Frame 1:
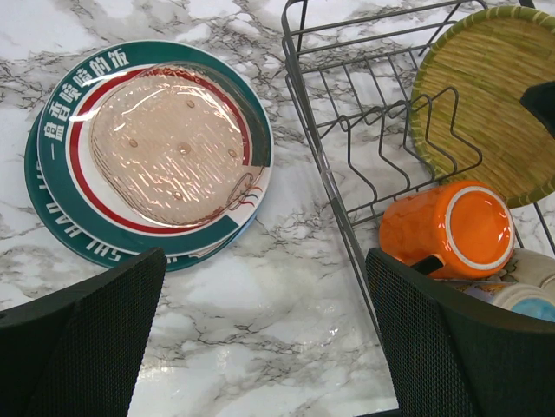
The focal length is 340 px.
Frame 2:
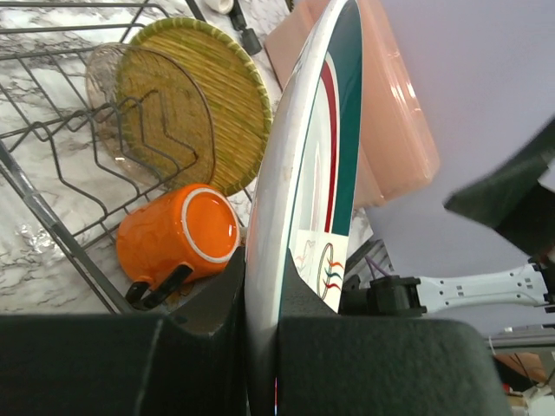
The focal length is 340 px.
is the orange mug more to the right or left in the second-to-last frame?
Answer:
right
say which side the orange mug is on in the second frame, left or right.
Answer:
left
